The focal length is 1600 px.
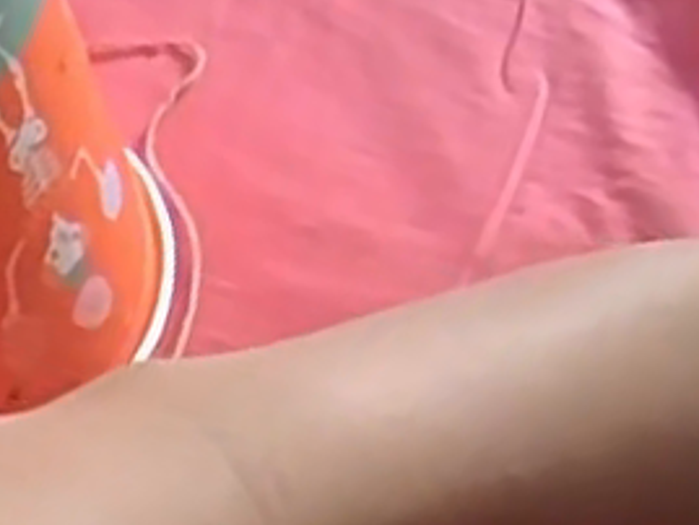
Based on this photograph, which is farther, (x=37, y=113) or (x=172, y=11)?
(x=172, y=11)

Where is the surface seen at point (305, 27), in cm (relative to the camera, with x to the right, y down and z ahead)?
(-1.4, -7.9, 54.6)

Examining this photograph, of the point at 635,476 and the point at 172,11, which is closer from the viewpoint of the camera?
the point at 635,476

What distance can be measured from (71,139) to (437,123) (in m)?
0.13

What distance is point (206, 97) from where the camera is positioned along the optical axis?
524 millimetres

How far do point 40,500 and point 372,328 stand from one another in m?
0.10

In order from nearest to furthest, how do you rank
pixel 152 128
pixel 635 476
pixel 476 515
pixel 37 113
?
pixel 476 515 < pixel 635 476 < pixel 37 113 < pixel 152 128

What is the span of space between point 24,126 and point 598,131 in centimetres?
18.7

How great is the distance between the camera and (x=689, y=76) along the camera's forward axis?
51.3 centimetres

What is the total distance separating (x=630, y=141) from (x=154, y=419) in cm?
28.6

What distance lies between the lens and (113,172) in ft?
1.44

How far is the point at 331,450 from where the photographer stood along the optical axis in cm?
24.6

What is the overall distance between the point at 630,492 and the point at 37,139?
0.17 meters

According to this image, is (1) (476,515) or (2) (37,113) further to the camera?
(2) (37,113)

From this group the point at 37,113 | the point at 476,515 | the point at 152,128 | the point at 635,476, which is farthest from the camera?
the point at 152,128

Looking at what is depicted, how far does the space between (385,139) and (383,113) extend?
0.01 meters

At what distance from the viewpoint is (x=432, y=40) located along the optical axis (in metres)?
0.53

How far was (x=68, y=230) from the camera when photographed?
41.7cm

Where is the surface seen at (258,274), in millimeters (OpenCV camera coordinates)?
(-26, 3, 474)

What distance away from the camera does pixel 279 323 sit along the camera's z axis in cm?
46.6

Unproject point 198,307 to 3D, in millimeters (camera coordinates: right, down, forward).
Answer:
(-42, 13, 467)

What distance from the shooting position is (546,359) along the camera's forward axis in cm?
29.6

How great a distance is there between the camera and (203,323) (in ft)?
1.52
